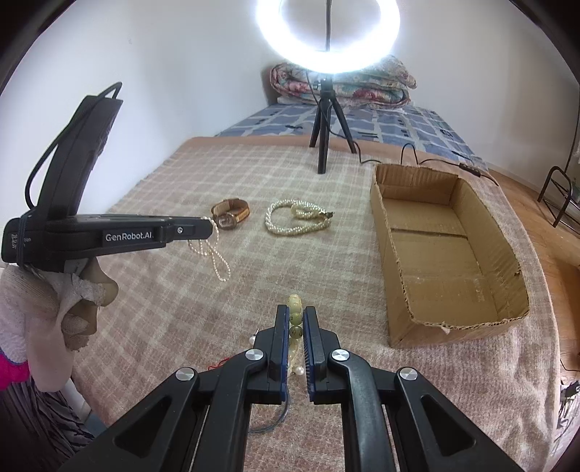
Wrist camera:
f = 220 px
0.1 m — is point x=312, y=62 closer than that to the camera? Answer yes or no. no
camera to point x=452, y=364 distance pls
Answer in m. 0.164 m
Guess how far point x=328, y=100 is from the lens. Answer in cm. 37.6 cm
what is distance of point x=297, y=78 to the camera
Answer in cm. 89.5 cm
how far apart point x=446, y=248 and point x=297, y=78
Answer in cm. 111.1 cm
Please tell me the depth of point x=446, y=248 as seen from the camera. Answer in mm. 261 mm
